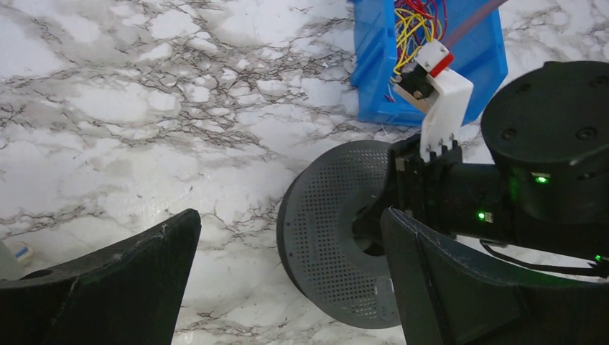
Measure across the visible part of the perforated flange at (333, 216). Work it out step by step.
True span ~ 17.3 cm
Edge pixels: (330, 150), (340, 321)
Span in the image = sqrt((340 - 330)**2 + (321 - 150)**2) = 171 px
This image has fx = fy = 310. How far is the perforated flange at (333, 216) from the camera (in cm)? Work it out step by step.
Distance from the camera = focal length * true span / span in the image = 310 * 17.3 / 171 = 31.4 cm
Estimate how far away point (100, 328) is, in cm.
7.6
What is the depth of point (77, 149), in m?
0.340
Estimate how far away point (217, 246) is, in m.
0.355
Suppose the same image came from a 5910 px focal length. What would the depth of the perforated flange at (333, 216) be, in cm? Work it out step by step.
Distance from the camera = focal length * true span / span in the image = 5910 * 17.3 / 171 = 597.9 cm
